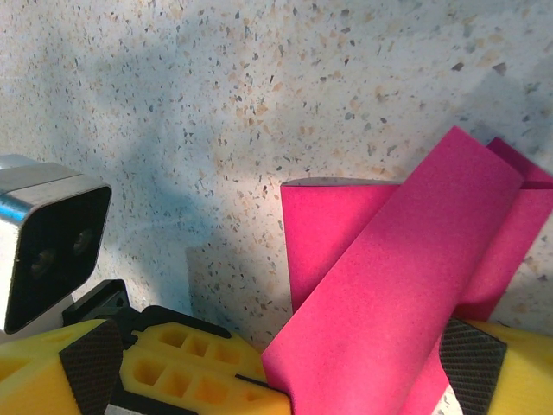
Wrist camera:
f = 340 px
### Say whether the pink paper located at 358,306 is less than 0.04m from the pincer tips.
Yes.

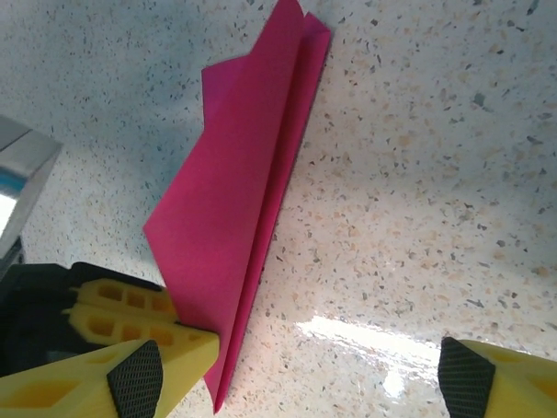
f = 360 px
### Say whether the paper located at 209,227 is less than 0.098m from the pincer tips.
Yes.

